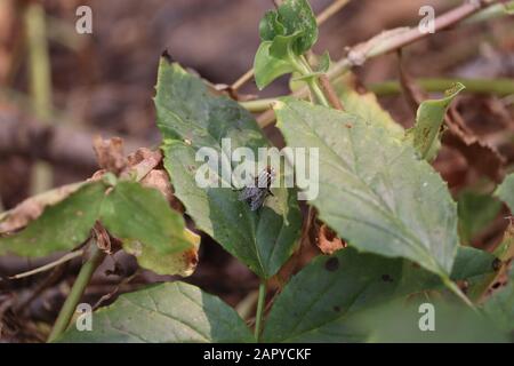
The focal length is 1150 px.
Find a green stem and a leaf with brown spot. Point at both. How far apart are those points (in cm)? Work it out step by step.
Green stem: pixel (77, 292), depth: about 22.9 cm
Leaf with brown spot: pixel (352, 293), depth: about 20.9 cm
Offset across the image: about 5.3 cm
Depth offset = 22.9 - 20.9 = 2.0 cm
Distance = sqrt(offset across the image^2 + depth offset^2) = sqrt(5.3^2 + 2.0^2) = 5.7 cm
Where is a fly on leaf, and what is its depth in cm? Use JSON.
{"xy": [258, 189], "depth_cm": 22.6}
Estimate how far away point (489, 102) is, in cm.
31.0
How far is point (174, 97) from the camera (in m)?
0.241
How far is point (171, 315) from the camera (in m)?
0.213
